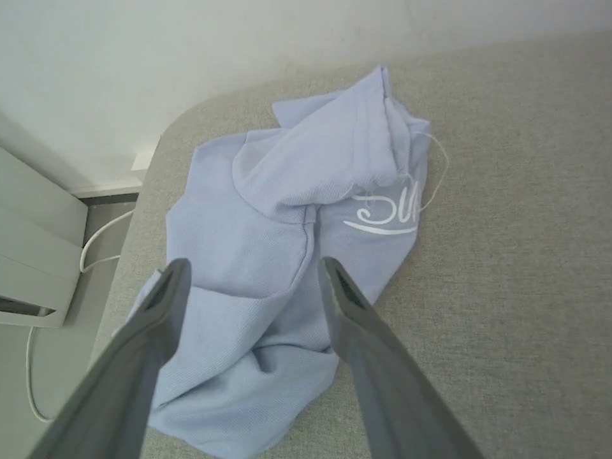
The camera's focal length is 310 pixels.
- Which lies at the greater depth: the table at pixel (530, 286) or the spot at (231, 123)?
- The spot at (231, 123) is the farther one.
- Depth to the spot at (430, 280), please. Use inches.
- The depth is 8.1 inches.
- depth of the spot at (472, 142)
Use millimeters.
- About 249 millimeters.
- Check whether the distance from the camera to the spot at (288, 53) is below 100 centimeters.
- yes
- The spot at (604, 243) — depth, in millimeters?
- It's about 194 millimeters away.
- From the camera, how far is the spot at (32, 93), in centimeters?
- It's roughly 52.8 centimeters from the lens.
